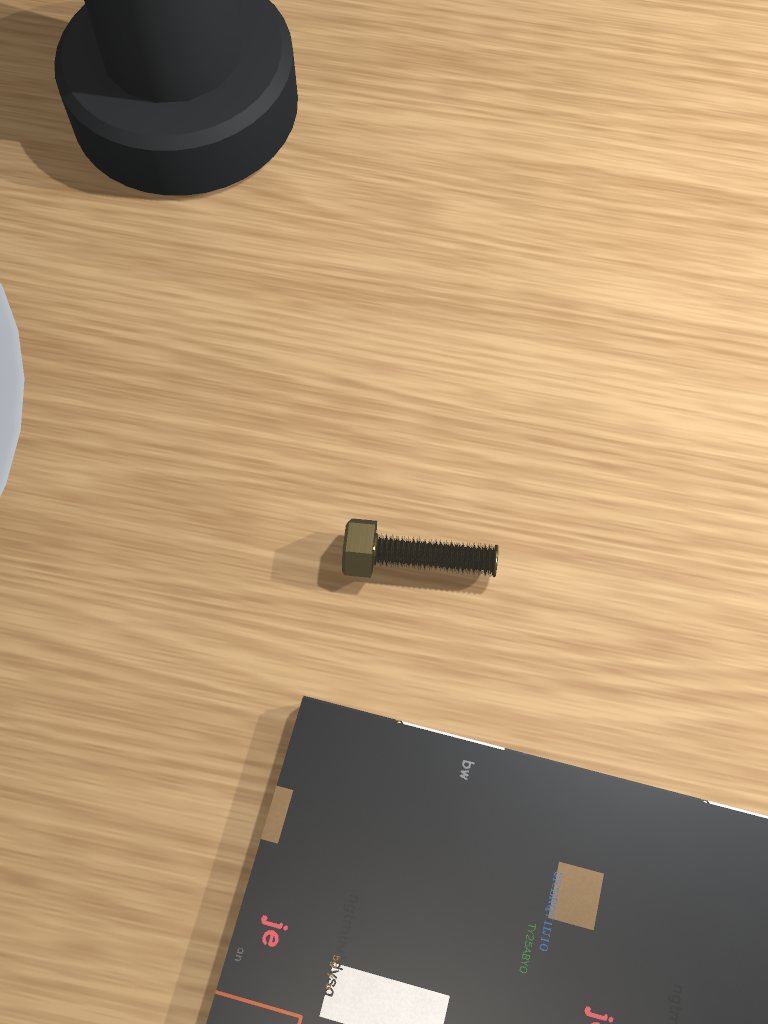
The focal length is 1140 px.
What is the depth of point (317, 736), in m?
0.374
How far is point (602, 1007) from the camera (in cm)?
34.2
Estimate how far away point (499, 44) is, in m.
0.503
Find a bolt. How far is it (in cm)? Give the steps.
Location: (402, 552)
Edges: (343, 546), (497, 561)
Span in the image = √((497 − 343)² + (561 − 546)²) = 155 px
Real span ≈ 5.3 cm
Depth = focal length × real span ÷ span in the image = 1140 × 5.3 ÷ 155 = 39.0 cm
